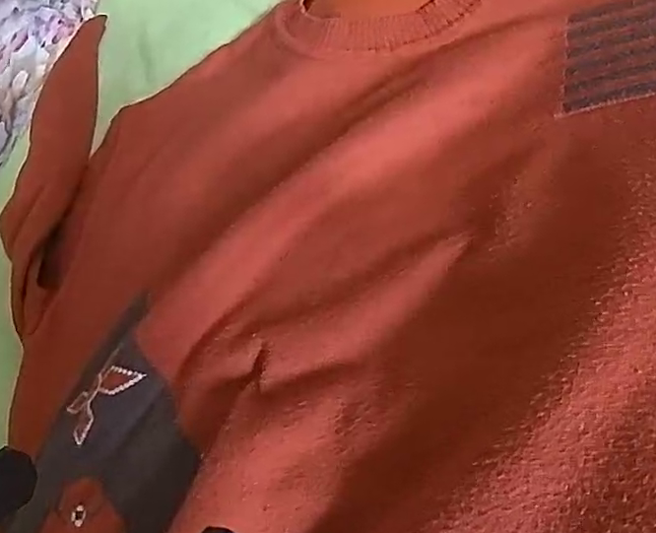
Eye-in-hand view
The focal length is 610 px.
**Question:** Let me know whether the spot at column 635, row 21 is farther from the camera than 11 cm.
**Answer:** yes

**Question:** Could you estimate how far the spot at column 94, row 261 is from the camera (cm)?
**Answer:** It's about 37.3 cm away.

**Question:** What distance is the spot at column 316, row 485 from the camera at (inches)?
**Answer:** Depth: 8.5 in.

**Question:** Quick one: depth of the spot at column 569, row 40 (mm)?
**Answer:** That's 285 mm.

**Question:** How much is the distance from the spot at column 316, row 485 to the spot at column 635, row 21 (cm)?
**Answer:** Approximately 26.9 cm.

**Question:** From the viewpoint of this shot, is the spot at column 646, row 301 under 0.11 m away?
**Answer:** no

